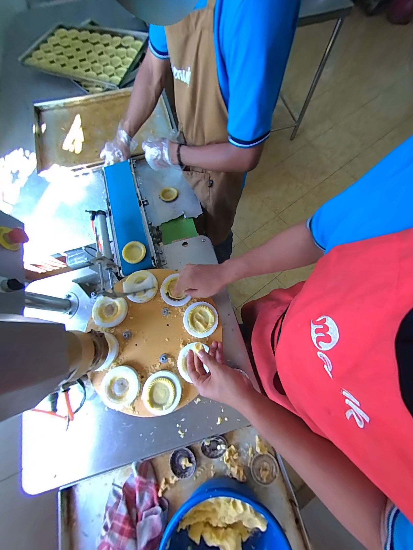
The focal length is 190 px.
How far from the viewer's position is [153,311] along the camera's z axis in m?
0.563

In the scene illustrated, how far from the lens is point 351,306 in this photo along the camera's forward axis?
19.7 centimetres

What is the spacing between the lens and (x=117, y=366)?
517 millimetres

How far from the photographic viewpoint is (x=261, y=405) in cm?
33.6

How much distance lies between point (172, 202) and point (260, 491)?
3.190ft

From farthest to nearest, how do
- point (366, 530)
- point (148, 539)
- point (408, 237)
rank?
point (148, 539) > point (366, 530) > point (408, 237)

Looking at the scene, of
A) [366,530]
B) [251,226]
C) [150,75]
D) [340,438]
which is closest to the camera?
[340,438]

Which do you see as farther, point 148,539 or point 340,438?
point 148,539

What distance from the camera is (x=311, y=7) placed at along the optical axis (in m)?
1.591

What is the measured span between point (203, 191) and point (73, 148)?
2.154ft

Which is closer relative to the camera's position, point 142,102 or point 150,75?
point 150,75

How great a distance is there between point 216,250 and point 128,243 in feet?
2.197

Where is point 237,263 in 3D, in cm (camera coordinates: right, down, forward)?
(7.1, -2.6, 43.1)

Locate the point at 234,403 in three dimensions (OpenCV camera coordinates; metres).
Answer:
(0.051, 0.238, 0.344)

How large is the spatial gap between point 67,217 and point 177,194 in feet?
1.568

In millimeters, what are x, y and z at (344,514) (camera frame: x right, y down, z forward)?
(186, 323, 251)

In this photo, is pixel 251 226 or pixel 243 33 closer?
pixel 243 33

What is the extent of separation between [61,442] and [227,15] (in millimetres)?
1021

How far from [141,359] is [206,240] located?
0.438 metres

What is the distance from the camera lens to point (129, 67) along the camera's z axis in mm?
914

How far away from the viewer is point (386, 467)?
0.157m

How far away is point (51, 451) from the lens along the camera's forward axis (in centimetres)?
51.6

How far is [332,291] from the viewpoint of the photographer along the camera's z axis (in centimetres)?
22.9
